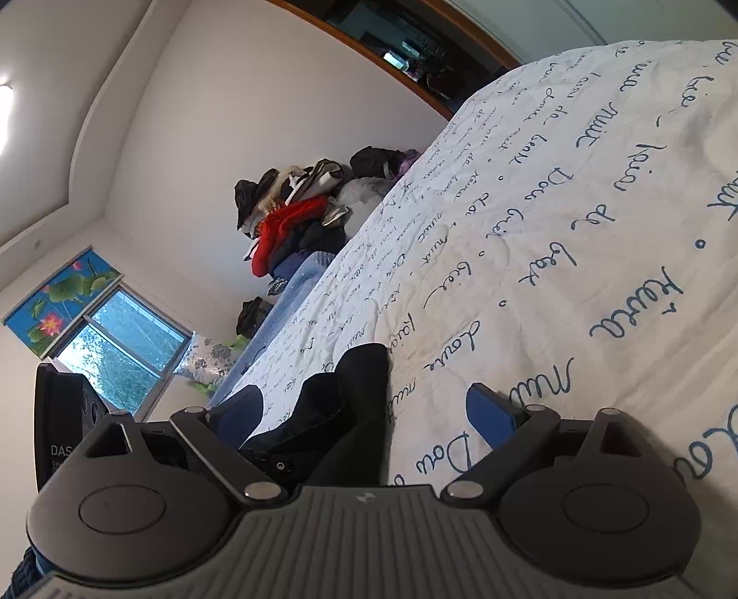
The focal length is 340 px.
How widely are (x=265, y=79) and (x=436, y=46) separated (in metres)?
1.972

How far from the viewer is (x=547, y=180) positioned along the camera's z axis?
0.692 ft

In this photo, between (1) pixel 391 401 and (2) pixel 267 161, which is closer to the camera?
(1) pixel 391 401

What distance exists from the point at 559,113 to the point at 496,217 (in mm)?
127

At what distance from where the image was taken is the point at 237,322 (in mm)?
3218

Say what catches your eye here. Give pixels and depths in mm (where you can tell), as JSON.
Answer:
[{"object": "window", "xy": [120, 341]}, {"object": "pants", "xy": [364, 396], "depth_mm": 246}]

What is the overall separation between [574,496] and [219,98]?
9.988 feet

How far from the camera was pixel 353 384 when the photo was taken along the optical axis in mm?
261

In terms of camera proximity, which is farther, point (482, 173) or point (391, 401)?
point (482, 173)

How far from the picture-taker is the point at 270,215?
2.115 meters

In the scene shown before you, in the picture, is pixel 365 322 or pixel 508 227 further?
pixel 365 322

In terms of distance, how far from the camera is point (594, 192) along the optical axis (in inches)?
6.36

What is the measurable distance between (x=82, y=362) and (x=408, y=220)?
296.9 centimetres

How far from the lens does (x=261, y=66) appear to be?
2.062 metres

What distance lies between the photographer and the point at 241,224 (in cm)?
242.5

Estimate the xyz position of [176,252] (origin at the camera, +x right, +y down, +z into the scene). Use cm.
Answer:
(-188.3, -58.4, 299.5)

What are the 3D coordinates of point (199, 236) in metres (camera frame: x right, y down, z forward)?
(-1.559, -0.700, 2.881)

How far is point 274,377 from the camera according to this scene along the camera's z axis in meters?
0.642
